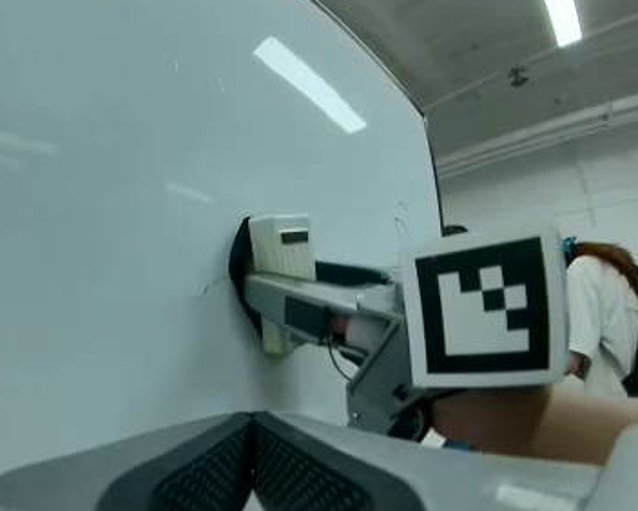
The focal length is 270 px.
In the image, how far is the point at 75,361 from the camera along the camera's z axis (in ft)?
0.366

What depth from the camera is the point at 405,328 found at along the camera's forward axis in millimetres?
133

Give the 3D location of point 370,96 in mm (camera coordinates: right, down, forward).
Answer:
(99, -271, 453)

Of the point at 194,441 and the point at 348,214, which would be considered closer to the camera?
the point at 194,441

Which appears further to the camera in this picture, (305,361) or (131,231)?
(305,361)

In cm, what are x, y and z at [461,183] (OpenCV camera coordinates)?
(127.6, -62.5, 241.9)

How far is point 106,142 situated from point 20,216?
76 mm

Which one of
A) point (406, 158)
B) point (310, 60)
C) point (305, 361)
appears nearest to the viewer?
point (305, 361)

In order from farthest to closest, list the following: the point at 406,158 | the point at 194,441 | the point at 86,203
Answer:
the point at 406,158
the point at 86,203
the point at 194,441

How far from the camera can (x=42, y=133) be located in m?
0.106

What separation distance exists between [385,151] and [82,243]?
1.441ft

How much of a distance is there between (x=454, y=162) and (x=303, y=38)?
2387 mm

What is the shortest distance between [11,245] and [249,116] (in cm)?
22.6

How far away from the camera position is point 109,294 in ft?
0.442

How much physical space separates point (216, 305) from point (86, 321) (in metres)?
0.094

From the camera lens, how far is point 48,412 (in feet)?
0.304

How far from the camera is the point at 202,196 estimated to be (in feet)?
0.643

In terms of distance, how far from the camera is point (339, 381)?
0.957 feet

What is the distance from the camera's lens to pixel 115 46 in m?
0.145

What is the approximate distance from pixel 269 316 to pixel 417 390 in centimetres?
10.1

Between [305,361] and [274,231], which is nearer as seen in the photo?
[274,231]

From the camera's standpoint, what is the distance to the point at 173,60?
7.28 inches

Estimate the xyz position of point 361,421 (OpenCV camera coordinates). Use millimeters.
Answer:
(32, 106, 165)
